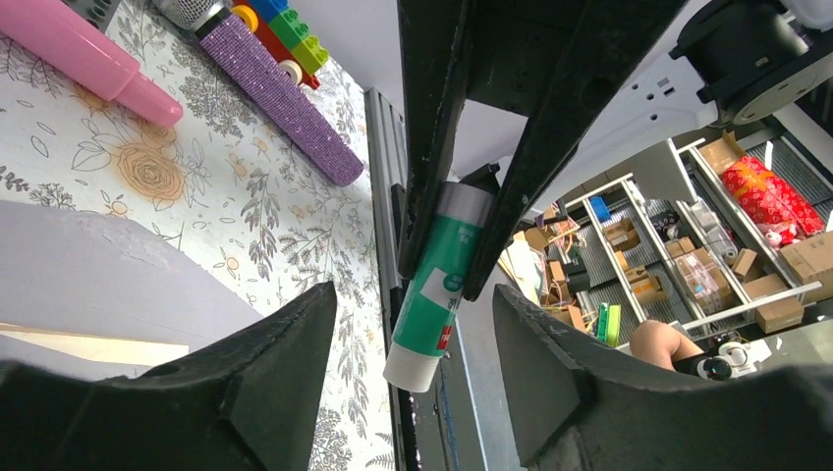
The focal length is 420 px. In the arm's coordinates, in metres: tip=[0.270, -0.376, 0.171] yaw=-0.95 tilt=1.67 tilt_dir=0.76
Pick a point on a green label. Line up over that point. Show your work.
Green label: at (435, 289)
Going straight down, the gripper lands at: (412, 293)
Error right in the image ≈ 0.000 m
Error up in the image ≈ -0.003 m
Image right, in the arm's axes = (cos(yaw), sin(yaw)) = (cos(-0.95), sin(-0.95)) = (0.582, -0.813)
Image up, in the arm's axes = (-sin(yaw), cos(yaw)) = (0.813, 0.582)
Move = error right × image right + error up × image up = 0.000 × (0.582, -0.813) + (-0.003) × (0.813, 0.582) = (-0.002, -0.002) m
Goal = tip + move = (0.270, -0.376) + (-0.002, -0.002) = (0.268, -0.378) m
Distance to move = √((-0.002)² + (-0.002)²) = 0.003 m
Lined up already (within 0.02 m)? 0.003 < 0.02, so yes
